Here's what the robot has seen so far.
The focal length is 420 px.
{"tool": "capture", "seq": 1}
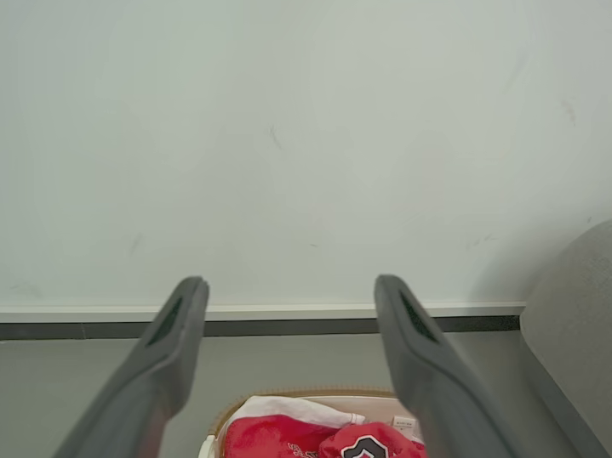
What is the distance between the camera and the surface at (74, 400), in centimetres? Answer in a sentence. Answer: The estimated depth of the surface at (74, 400) from the camera is 59.9 cm.
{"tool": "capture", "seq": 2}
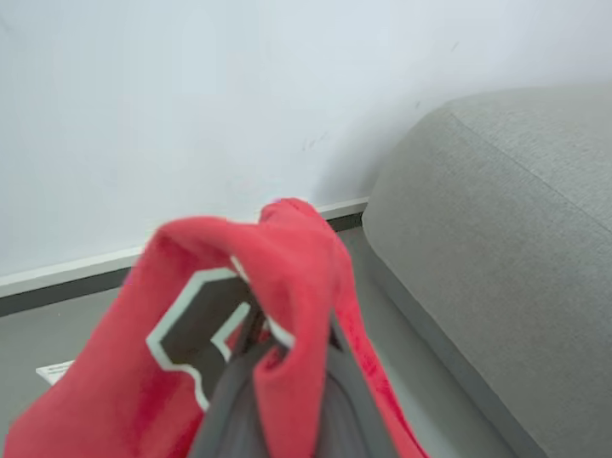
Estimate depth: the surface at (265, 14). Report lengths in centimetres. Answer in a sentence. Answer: From where the picture was taken, the surface at (265, 14) is about 47.8 cm away.
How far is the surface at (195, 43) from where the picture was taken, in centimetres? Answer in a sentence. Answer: The depth of the surface at (195, 43) is 45.6 cm.
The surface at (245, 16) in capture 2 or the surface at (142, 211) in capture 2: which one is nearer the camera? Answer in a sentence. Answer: Between the surface at (245, 16) in capture 2 and the surface at (142, 211) in capture 2, the one more in the foreground is the surface at (245, 16) in capture 2.
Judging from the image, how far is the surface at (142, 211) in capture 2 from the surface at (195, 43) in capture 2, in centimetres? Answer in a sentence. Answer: The surface at (142, 211) in capture 2 and the surface at (195, 43) in capture 2 are 23.2 cm apart.
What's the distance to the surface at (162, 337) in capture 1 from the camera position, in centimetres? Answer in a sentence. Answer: The image puts the surface at (162, 337) in capture 1 at a depth of 8.7 cm.
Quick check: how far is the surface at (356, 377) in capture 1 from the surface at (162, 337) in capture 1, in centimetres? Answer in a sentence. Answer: Between the surface at (356, 377) in capture 1 and the surface at (162, 337) in capture 1, the distance is 67.5 cm.
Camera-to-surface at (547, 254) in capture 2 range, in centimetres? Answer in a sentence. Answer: From the lens, the surface at (547, 254) in capture 2 is about 43.1 cm away.
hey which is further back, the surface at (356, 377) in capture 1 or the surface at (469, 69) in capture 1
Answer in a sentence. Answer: Of the surface at (356, 377) in capture 1 and the surface at (469, 69) in capture 1, the more remote from the camera is the surface at (356, 377) in capture 1.
